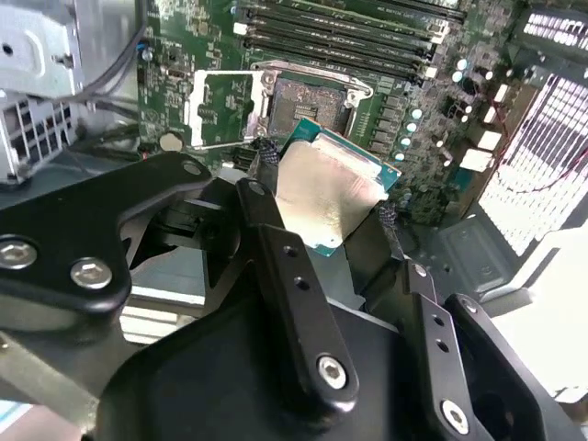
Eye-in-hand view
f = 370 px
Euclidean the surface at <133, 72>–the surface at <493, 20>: 29.3 cm
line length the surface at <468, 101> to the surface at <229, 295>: 29.0 cm
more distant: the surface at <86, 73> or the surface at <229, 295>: the surface at <86, 73>
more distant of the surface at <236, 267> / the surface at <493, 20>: the surface at <493, 20>
